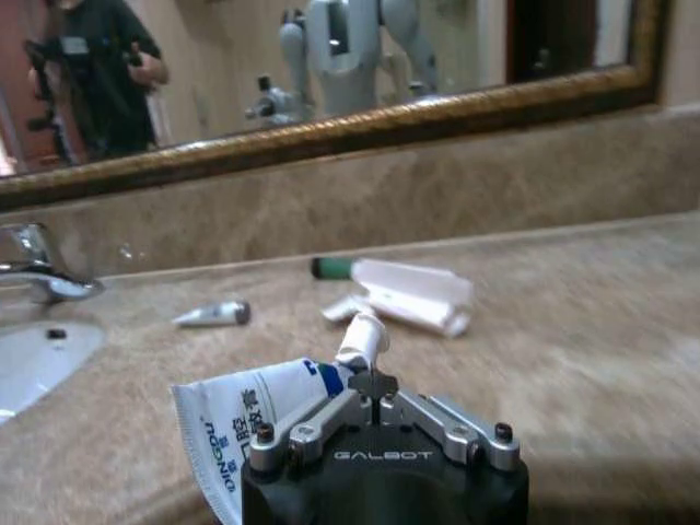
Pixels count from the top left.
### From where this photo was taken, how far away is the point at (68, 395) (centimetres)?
It's roughly 41.1 cm from the lens.

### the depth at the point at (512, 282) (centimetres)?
Looks like 46.8 cm.

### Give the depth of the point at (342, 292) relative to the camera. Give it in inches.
It's roughly 20.5 in from the lens.

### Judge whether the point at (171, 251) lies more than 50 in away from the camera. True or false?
False

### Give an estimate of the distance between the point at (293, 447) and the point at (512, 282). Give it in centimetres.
About 41.4 cm.

